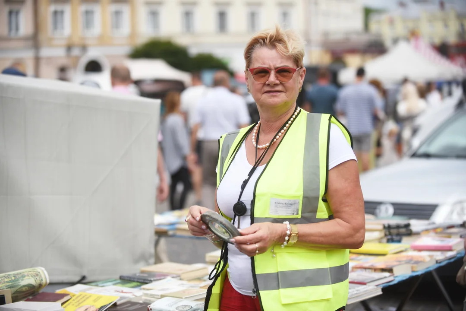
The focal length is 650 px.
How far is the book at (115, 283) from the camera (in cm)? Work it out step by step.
Edges: (90, 282), (143, 284)
Physical span: about 33.1 cm
Span in pixels = sqrt((143 - 90)^2 + (284 - 282)^2) = 53 px
Distance = focal length * physical span / span in pixels = 650 * 33.1 / 53 = 405.9 cm
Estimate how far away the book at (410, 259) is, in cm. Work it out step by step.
Edges: (373, 259), (435, 262)
Physical span: about 41.5 cm
Span in pixels = sqrt((435 - 373)^2 + (262 - 259)^2) = 62 px
Distance = focal length * physical span / span in pixels = 650 * 41.5 / 62 = 435.1 cm
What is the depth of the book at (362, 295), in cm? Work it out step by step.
Edges: (348, 290), (382, 293)
Physical span: about 19.1 cm
Span in pixels = sqrt((382 - 348)^2 + (293 - 290)^2) = 34 px
Distance = focal length * physical span / span in pixels = 650 * 19.1 / 34 = 365.1 cm
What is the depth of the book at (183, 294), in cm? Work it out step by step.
Edges: (161, 294), (204, 297)
Physical span: about 23.6 cm
Span in pixels = sqrt((204 - 161)^2 + (297 - 294)^2) = 43 px
Distance = focal length * physical span / span in pixels = 650 * 23.6 / 43 = 356.7 cm
